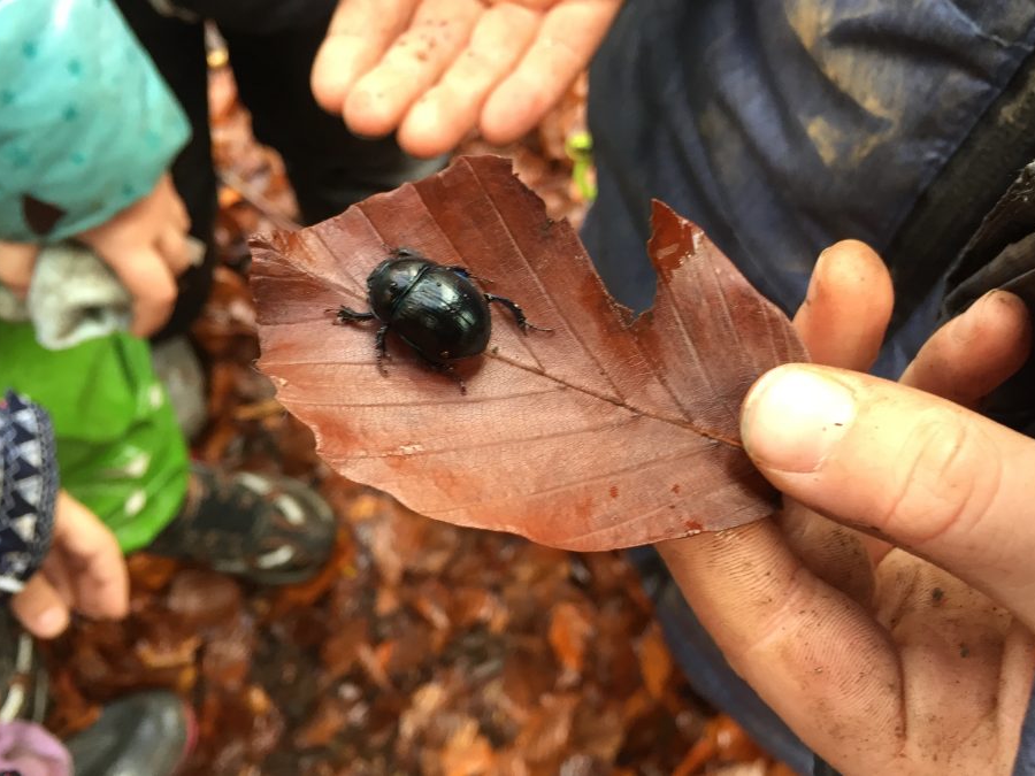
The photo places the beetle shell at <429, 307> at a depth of 13.8 cm.
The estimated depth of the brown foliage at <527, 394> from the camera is 13.5 cm.
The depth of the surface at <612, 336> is 13.6 cm.
